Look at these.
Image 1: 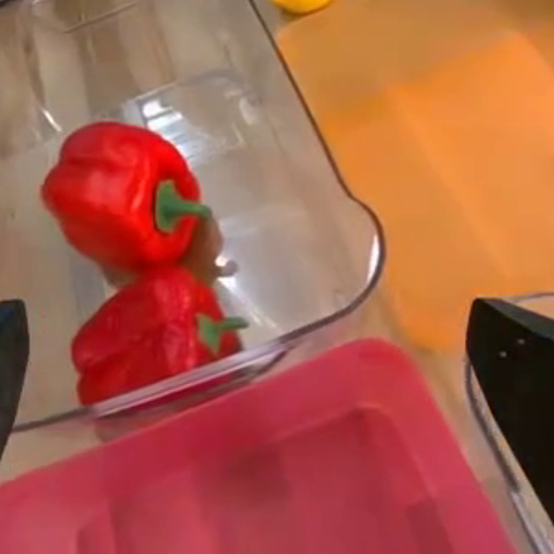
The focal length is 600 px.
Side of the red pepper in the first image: left.
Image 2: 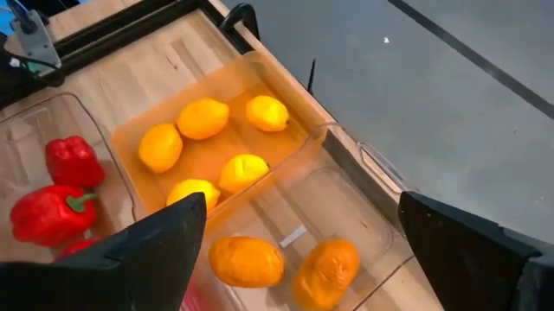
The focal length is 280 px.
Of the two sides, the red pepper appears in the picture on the left.
